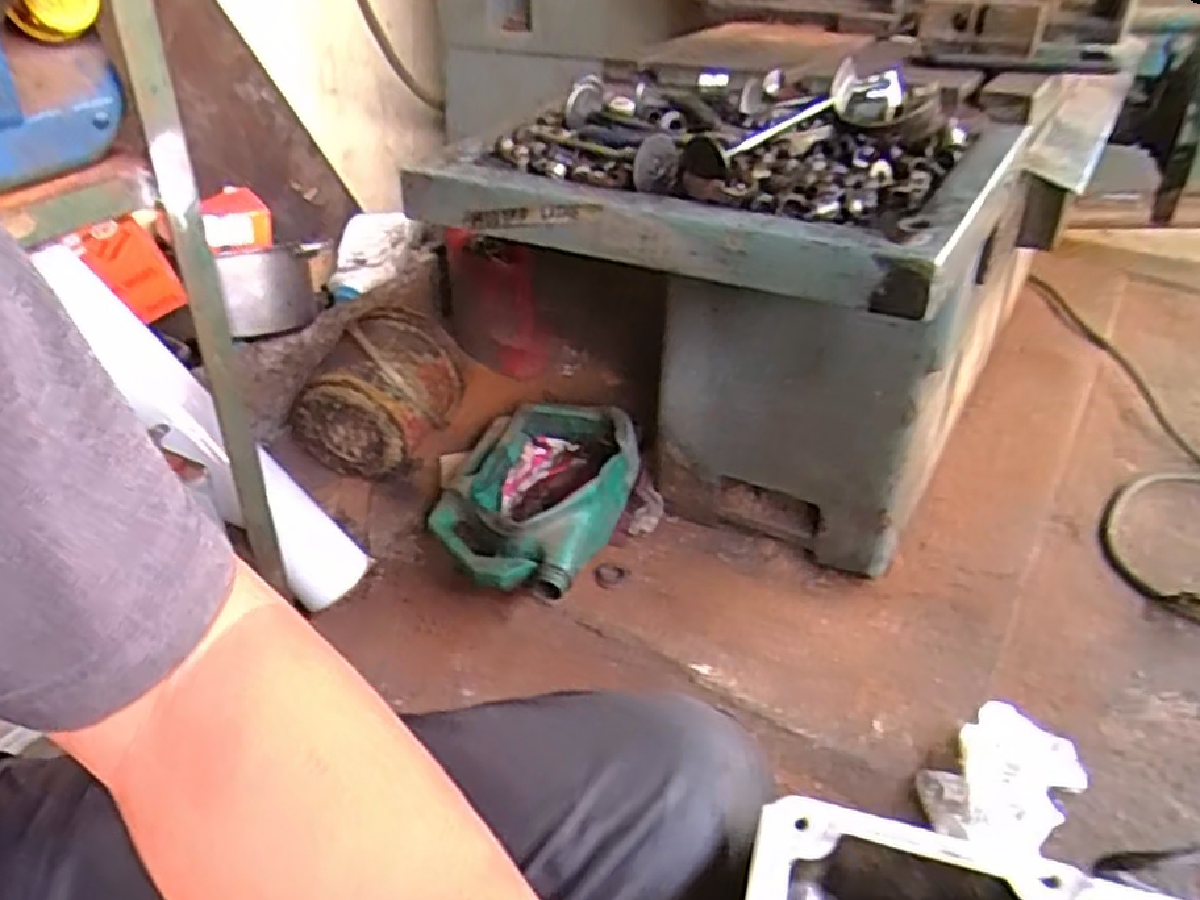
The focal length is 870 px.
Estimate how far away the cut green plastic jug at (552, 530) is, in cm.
115.2
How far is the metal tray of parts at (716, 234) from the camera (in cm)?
71.3
